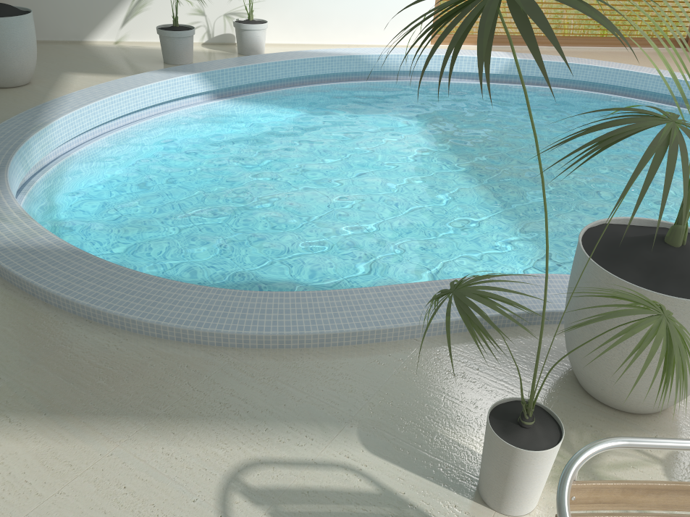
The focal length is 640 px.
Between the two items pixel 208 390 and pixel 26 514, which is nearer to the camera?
pixel 26 514

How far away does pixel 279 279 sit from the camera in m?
3.86

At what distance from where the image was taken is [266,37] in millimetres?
8215

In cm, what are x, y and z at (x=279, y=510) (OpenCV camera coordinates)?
(-22, 83, 213)

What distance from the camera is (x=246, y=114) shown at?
6598 millimetres

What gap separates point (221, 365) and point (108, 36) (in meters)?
6.42

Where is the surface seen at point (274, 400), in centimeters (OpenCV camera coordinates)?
(-28, 57, 258)

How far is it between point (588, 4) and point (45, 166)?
483 centimetres

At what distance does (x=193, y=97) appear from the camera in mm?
6782

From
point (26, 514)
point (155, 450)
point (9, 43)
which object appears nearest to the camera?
point (26, 514)

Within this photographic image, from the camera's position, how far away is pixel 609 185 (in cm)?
543

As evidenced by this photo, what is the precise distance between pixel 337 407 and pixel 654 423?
128 centimetres

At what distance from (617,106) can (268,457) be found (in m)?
6.86

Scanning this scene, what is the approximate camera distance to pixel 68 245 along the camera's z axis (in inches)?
134

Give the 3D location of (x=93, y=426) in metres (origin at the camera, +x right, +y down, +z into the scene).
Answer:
(-0.94, 0.63, 2.41)

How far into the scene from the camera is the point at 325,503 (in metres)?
2.16

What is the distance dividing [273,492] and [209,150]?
3995 mm

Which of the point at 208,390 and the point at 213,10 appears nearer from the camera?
the point at 208,390

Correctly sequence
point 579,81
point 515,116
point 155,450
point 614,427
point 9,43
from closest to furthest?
point 155,450 → point 614,427 → point 9,43 → point 515,116 → point 579,81

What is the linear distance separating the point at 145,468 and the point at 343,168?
3603mm

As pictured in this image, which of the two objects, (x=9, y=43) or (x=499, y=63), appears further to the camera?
(x=499, y=63)

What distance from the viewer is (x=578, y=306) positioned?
250cm

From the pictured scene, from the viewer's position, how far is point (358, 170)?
5.43 metres
